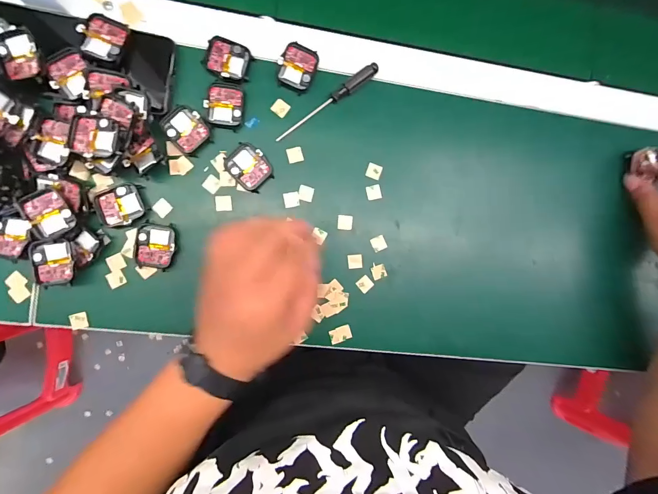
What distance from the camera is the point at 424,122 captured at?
0.38 meters

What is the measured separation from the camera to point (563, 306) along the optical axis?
444mm

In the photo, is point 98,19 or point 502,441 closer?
point 98,19

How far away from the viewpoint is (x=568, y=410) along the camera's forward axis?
1161mm

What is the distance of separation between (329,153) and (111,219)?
231 mm

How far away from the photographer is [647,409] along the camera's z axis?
546 millimetres

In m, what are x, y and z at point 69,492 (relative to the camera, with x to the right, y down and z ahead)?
(-0.206, 0.194, 0.270)

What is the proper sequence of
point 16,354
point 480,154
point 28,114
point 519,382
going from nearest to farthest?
point 28,114 → point 480,154 → point 519,382 → point 16,354

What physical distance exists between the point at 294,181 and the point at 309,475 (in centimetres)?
26.9

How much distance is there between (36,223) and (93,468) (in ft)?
0.72

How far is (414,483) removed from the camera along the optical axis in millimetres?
279

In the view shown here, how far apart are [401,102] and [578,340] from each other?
0.37m

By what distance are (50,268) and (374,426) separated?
34.3cm

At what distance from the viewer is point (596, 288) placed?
44.0 cm

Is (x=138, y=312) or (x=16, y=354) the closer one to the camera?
(x=138, y=312)

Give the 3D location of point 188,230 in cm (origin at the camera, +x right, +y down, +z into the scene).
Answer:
(-14.7, -1.7, 35.6)

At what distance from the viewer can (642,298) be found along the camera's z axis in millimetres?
433

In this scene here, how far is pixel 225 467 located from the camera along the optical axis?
0.27m

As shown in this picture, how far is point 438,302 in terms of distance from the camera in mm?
402

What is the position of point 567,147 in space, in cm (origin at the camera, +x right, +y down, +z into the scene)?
(28.5, -11.9, 40.7)

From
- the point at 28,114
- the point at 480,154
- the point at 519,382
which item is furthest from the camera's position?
the point at 519,382

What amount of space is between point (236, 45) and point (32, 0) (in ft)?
0.59
